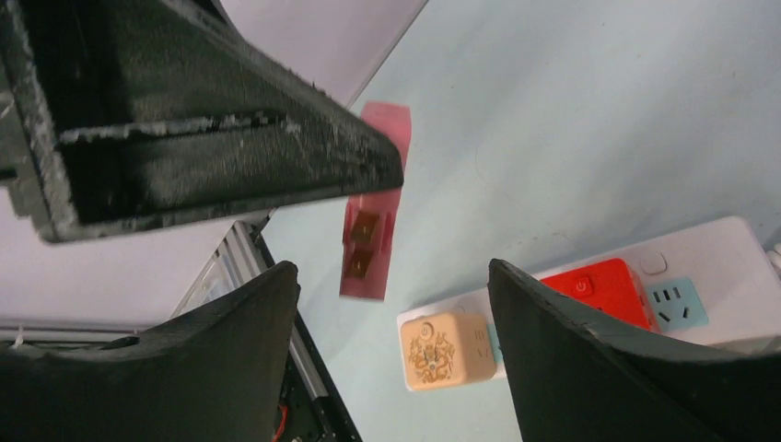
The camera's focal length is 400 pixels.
Is the white power strip at <718, 253> sitting left or right of the fingertips?
right
Is the red cube adapter at <599, 285> inside 9.2 centimeters of the manipulator's finger tips? True or false?
false
fingers to the pink plug at <373, 213> how far
Report lengths in centimetres.
~3.7 centimeters
Tell me how much farther the gripper must advance to line up with the white power strip at <718, 253>. Report lengths in centimetres.
~7.2 centimeters
